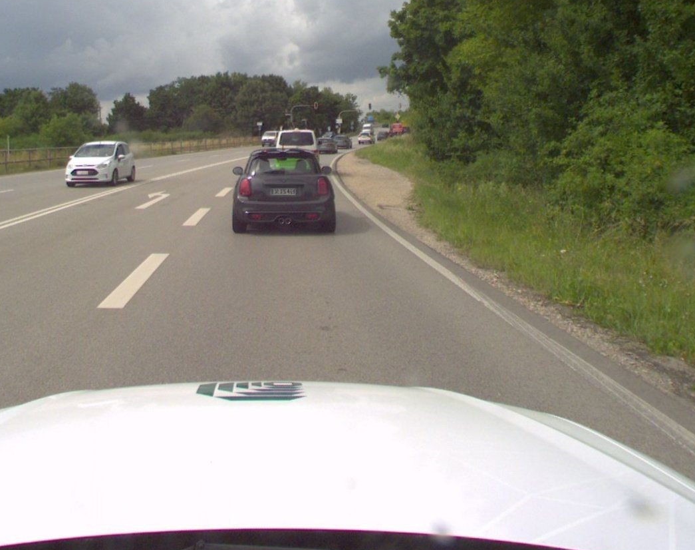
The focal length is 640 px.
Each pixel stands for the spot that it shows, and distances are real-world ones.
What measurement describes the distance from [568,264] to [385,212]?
22.1ft

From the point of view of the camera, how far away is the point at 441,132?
79.3ft

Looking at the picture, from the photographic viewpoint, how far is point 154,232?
10795mm

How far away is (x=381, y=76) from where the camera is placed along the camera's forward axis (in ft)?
87.4

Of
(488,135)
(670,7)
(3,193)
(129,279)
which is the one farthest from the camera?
(488,135)

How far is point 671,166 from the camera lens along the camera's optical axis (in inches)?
341

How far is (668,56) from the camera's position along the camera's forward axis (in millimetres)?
10469

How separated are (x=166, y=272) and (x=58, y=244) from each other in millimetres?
2912

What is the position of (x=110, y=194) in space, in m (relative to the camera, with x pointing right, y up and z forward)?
(-6.92, 2.18, 17.83)

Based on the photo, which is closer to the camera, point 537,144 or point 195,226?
point 195,226

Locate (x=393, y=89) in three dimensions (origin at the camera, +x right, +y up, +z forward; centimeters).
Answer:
(181, 751, 2637)

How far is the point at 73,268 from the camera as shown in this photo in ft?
25.0

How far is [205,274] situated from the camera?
24.3ft

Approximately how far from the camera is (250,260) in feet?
27.6

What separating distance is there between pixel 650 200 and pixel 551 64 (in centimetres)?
374

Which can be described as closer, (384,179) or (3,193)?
(3,193)

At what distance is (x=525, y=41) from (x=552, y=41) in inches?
88.8

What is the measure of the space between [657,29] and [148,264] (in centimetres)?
895

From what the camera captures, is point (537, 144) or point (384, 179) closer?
point (537, 144)

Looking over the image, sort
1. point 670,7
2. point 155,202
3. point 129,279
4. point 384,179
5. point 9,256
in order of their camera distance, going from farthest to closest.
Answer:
point 384,179
point 155,202
point 670,7
point 9,256
point 129,279

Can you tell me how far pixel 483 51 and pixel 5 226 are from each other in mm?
13581

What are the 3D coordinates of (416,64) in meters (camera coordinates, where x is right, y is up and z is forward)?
(2.64, 8.10, 25.05)

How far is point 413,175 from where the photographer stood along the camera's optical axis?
30045mm
